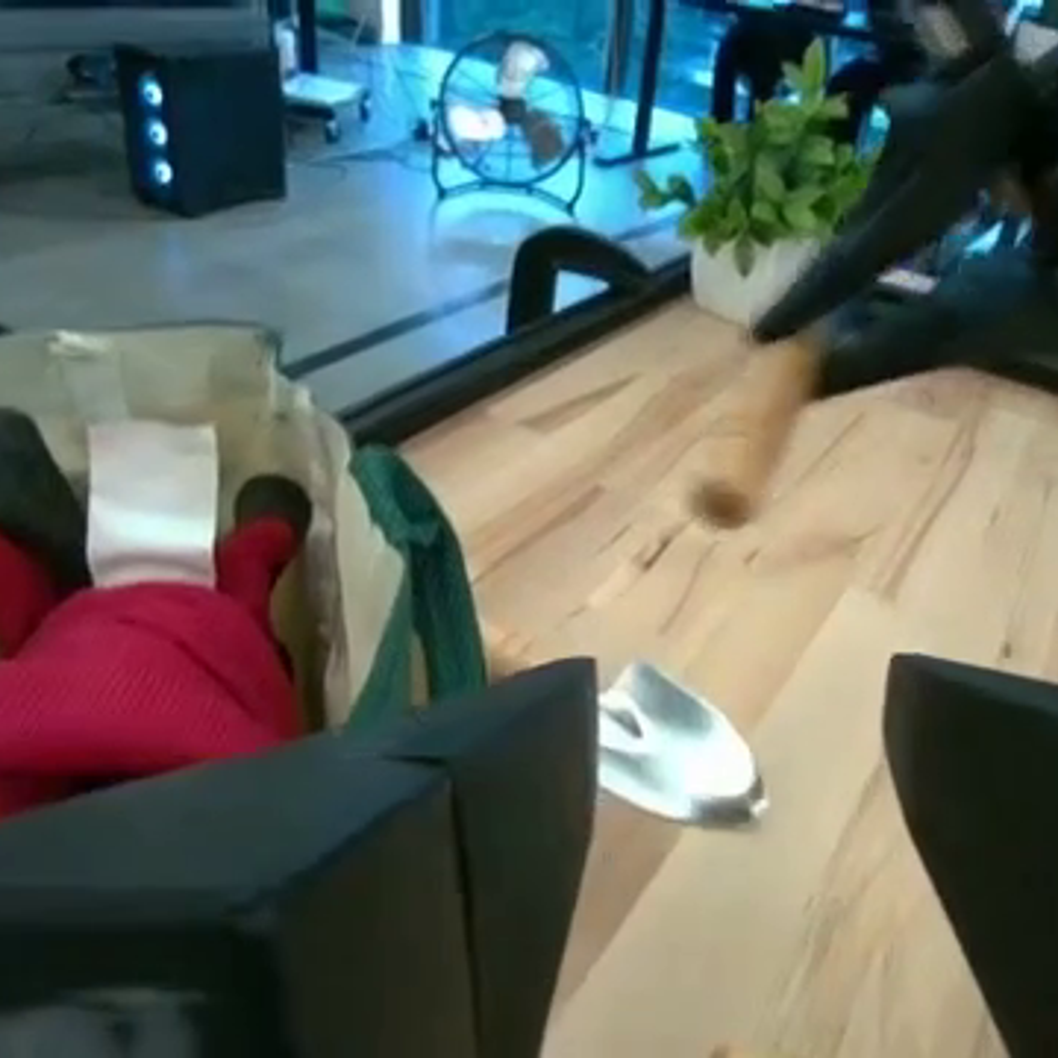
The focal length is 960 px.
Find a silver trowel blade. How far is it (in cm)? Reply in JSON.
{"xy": [677, 768], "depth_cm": 32.2}
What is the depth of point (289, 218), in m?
3.40
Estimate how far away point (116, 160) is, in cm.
360.5
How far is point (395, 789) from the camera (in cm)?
5.8
